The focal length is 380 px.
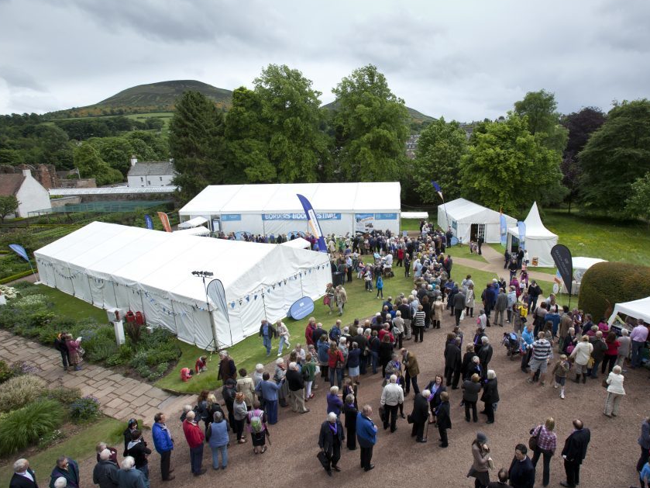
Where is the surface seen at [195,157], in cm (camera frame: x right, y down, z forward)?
(-1141, -775, 3493)

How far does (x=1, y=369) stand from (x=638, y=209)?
34.2 metres

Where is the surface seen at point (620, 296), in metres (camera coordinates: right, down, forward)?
(8.42, 1.49, 10.45)

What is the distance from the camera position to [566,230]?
2780 centimetres

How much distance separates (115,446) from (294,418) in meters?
3.70

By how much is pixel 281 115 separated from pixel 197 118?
7.78 m

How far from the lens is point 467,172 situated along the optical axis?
2827cm

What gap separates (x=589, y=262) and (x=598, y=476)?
10724mm

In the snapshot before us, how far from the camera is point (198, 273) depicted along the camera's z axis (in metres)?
11.3

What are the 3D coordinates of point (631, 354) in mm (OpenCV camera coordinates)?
(7653, 2736, 9157)

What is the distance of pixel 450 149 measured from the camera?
3303 cm

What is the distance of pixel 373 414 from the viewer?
809 cm

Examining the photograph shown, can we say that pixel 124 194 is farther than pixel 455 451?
Yes

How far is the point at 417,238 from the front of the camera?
74.2 feet

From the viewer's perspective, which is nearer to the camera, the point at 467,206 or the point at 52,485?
the point at 52,485

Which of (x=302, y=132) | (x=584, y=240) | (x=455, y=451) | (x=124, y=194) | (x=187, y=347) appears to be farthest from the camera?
(x=124, y=194)

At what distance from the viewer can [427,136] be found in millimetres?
35905

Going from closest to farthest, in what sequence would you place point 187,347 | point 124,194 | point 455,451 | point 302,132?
point 455,451, point 187,347, point 302,132, point 124,194

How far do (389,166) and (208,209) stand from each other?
1557cm

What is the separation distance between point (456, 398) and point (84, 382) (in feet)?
32.6

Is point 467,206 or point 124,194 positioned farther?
point 124,194

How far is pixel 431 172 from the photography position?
3322 cm

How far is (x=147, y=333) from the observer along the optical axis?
12.8 meters
